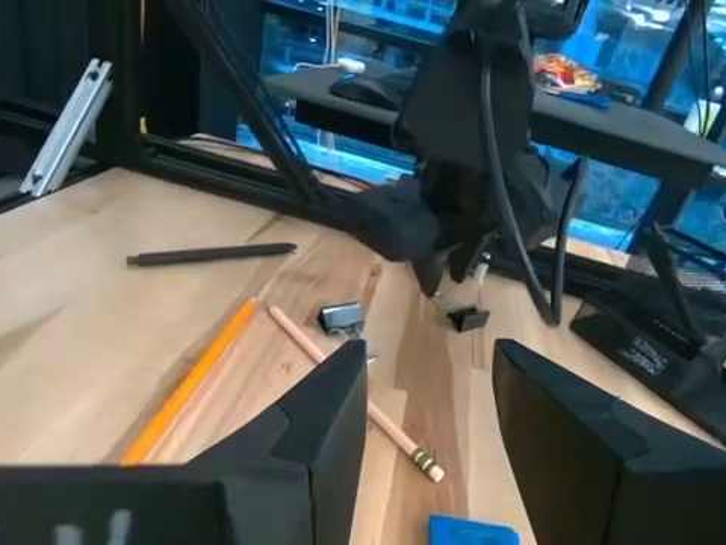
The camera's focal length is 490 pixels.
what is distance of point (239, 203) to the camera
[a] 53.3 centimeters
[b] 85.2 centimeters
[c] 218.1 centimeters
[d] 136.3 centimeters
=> a
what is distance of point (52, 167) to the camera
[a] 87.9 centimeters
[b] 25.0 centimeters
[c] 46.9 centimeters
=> c
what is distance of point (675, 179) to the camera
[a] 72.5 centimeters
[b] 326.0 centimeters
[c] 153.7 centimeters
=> a
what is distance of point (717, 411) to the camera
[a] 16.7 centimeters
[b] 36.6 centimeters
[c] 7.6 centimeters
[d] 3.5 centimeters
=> b
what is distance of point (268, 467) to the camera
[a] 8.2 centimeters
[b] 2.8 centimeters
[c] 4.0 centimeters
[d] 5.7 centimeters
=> d
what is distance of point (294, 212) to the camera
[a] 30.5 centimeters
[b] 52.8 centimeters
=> b
